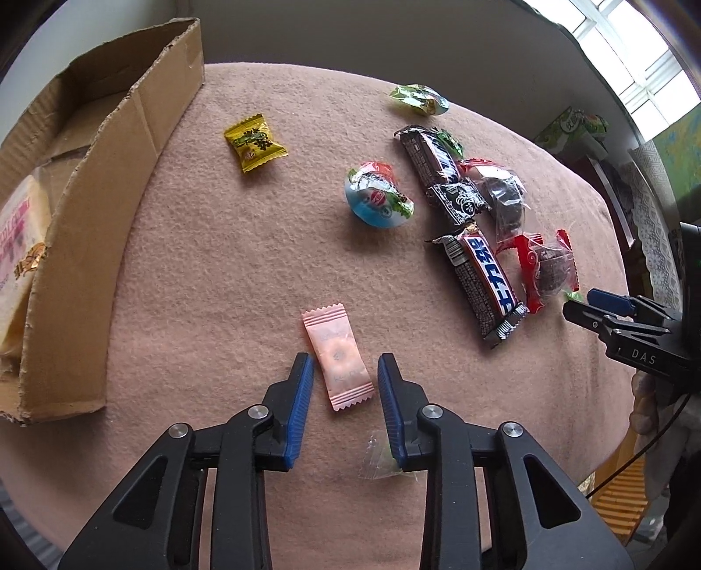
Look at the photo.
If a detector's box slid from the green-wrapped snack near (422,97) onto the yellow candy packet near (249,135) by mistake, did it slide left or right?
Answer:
left
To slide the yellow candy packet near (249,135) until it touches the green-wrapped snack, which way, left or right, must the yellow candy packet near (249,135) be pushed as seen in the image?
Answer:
right
